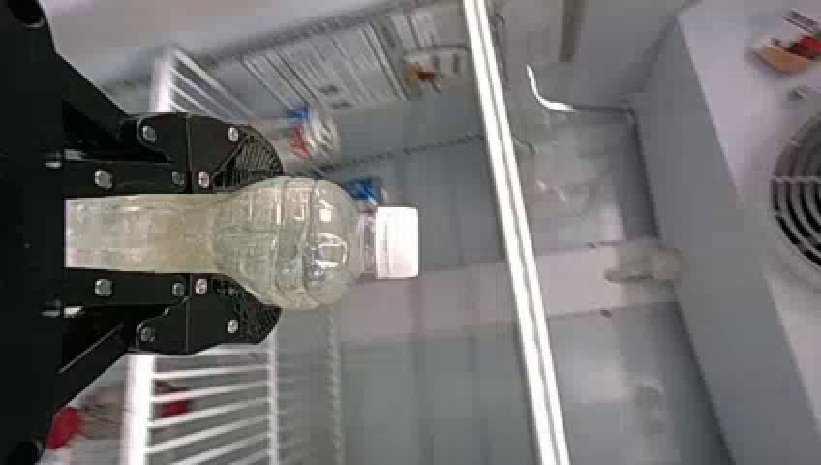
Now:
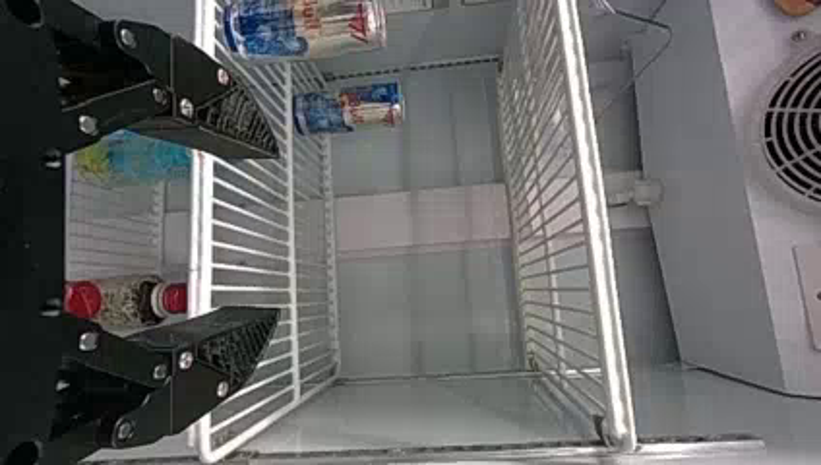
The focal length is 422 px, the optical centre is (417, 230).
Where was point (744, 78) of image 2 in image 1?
[743, 143]
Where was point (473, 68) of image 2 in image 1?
[468, 145]
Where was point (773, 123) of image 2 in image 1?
[781, 194]
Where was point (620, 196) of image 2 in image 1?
[634, 269]
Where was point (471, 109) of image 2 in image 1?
[470, 185]
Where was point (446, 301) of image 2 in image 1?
[455, 391]
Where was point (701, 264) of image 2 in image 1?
[734, 352]
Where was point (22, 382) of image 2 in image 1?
on the gripper
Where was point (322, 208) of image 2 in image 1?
hidden
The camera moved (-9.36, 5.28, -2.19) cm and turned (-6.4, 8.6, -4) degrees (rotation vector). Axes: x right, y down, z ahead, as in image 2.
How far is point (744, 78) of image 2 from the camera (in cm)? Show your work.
Match in image 1: (743, 143)
Lens distortion: small
Without the rotation = (743, 143) rotated by (6.4, -8.6, 4) degrees = (664, 123)
Parallax in x = 664 - 744 = -80 px
Pixels from centre = 664 - 417 = 247 px
Depth = (focal length × move right - pixels from centre × move ahead) / parallax = (422 × (-9.36) - 247 × (-2.19)) / (-80) = (-3949.92 - (-540.93)) / (-80) = -3408.99 / (-80) = 42.6 cm
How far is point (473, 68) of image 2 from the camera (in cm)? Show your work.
Match in image 1: (468, 145)
Lens distortion: small
Without the rotation = (468, 145) rotated by (6.4, -8.6, 4) degrees = (413, 97)
Parallax in x = 413 - 473 = -60 px
Pixels from centre = 413 - 417 = -4 px
Depth = (focal length × move right - pixels from centre × move ahead) / parallax = (422 × (-9.36) - (-4) × (-2.19)) / (-60) = (-3949.92 - 8.76) / (-60) = -3958.68 / (-60) = 66.0 cm
